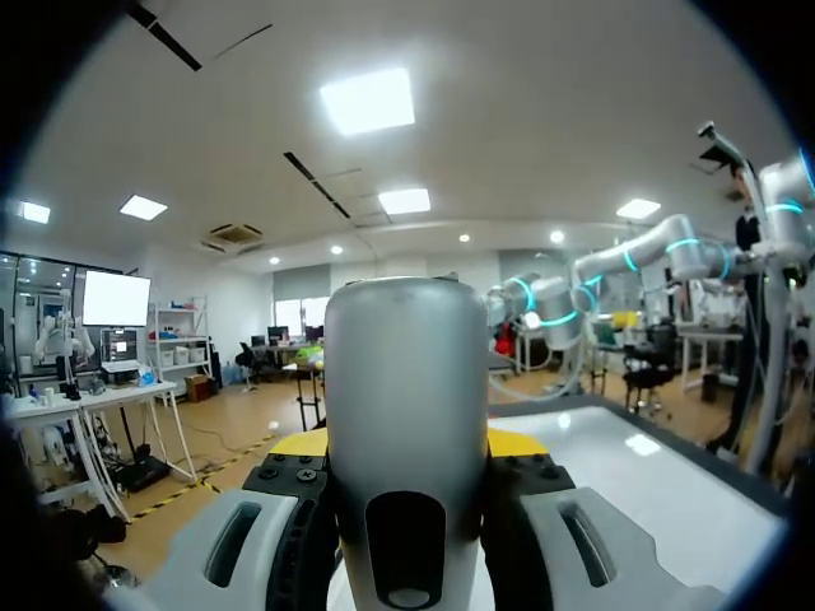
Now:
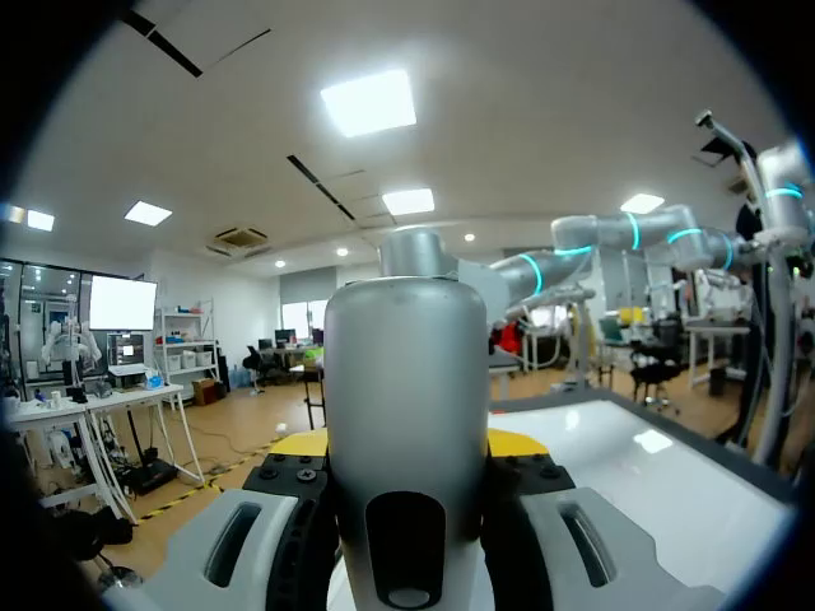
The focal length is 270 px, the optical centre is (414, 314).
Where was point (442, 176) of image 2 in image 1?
[439, 177]
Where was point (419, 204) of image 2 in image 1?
[415, 204]
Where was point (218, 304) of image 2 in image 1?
[211, 300]
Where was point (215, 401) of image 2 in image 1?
[208, 398]
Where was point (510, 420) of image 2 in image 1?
[503, 423]
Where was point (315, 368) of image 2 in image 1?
[308, 367]
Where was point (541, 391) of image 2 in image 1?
[534, 394]
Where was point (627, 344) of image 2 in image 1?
[620, 348]
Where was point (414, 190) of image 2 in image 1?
[410, 190]
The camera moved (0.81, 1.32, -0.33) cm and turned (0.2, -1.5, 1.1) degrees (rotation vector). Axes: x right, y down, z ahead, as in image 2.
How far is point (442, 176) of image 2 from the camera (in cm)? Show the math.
Same point in image 1: (439, 177)
Lens distortion: too large to triangulate
Depth by eye: about 271.4 cm
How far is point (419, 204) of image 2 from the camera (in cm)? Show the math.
Same point in image 1: (415, 204)
Lens distortion: small
With the camera's turn undone = (415, 204) rotated by (-0.2, 1.5, -1.1) degrees = (420, 205)
Parallax in x = 420 - 419 = 1 px, too small to triangulate
Depth by eye: about 337.7 cm
